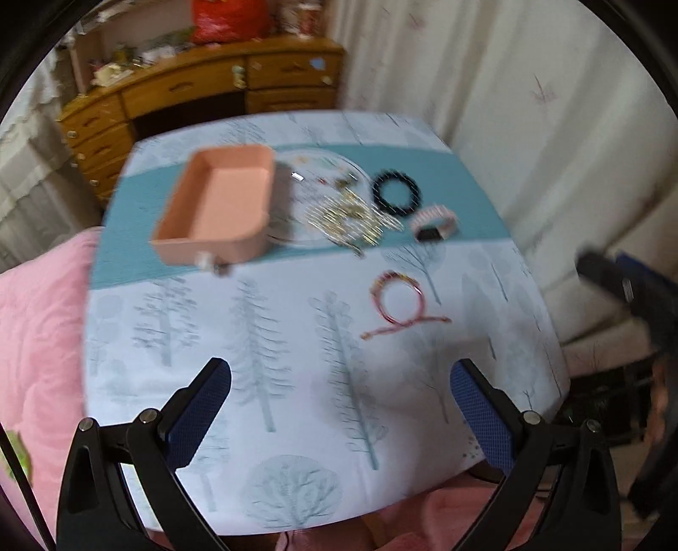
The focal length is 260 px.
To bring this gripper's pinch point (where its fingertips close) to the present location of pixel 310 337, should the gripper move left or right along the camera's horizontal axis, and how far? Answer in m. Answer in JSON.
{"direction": "left", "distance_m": 0.027}

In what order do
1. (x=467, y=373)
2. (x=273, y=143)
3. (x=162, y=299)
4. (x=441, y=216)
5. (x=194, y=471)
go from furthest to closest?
(x=273, y=143) → (x=441, y=216) → (x=162, y=299) → (x=194, y=471) → (x=467, y=373)

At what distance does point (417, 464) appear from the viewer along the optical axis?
0.701 ft

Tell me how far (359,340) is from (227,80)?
967mm

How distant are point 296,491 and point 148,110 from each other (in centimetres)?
116.4

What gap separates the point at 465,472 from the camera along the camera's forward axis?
0.21 meters

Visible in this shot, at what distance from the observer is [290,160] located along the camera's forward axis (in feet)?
1.23

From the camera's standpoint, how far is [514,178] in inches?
13.54

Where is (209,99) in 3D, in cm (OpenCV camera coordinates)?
(-47.2, -69.4, 68.8)

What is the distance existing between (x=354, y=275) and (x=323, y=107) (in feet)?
3.00

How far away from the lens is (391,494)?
0.20 m

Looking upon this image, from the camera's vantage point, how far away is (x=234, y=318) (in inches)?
10.10

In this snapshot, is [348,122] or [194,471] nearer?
[194,471]

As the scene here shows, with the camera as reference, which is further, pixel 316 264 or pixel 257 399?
pixel 316 264

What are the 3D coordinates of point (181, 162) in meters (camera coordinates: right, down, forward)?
(-0.269, -0.215, 0.351)

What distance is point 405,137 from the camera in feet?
1.51

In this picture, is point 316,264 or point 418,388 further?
point 316,264

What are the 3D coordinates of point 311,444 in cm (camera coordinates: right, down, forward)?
(-2.4, 14.7, 21.3)

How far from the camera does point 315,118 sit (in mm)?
450

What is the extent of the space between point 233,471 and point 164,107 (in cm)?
110.1

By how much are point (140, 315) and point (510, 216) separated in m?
0.59

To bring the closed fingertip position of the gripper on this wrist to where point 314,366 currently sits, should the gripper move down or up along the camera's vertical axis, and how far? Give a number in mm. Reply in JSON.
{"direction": "down", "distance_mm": 42}

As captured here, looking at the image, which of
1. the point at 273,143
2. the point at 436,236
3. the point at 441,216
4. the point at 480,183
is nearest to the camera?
the point at 441,216

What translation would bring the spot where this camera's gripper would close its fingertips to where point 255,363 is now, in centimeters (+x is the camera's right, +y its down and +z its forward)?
(-8.0, 3.9, 10.9)

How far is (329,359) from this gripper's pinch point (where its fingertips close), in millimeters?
128

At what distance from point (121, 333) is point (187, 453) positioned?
0.837 ft

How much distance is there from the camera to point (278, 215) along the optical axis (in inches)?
12.69
